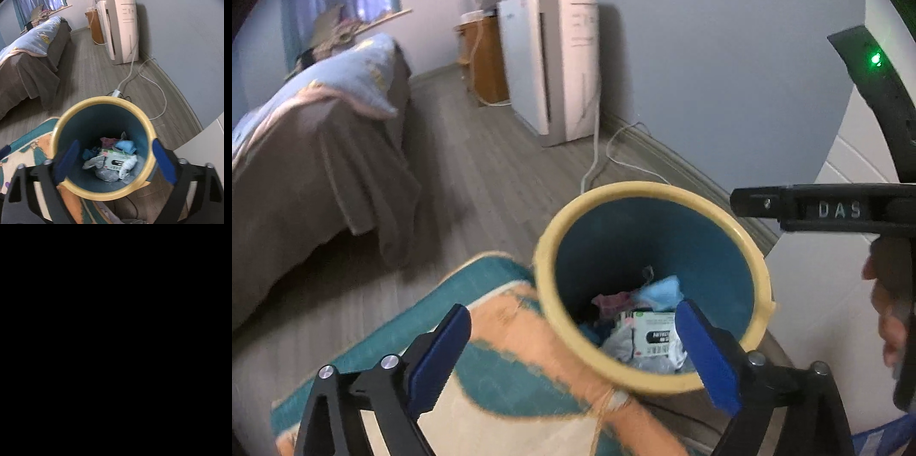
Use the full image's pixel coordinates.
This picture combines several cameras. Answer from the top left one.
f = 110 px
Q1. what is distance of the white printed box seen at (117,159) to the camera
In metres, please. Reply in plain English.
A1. The distance between the lens and the white printed box seen at (117,159) is 0.350 m.

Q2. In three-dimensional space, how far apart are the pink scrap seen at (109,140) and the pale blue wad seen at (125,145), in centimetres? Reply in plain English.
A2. Between the pink scrap seen at (109,140) and the pale blue wad seen at (125,145), the distance is 8.3 cm.

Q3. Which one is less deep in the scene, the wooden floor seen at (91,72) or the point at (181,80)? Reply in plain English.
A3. Of the point at (181,80) and the wooden floor seen at (91,72), the one nearer the lens is the point at (181,80).

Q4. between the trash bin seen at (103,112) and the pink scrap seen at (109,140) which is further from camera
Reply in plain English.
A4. Ranking the trash bin seen at (103,112) and the pink scrap seen at (109,140) by depth, the farther comes out as the pink scrap.

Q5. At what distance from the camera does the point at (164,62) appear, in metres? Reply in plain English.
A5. Along the camera's viewing axis, the point at (164,62) is 0.554 m out.

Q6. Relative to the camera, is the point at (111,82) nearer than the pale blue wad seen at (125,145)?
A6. No

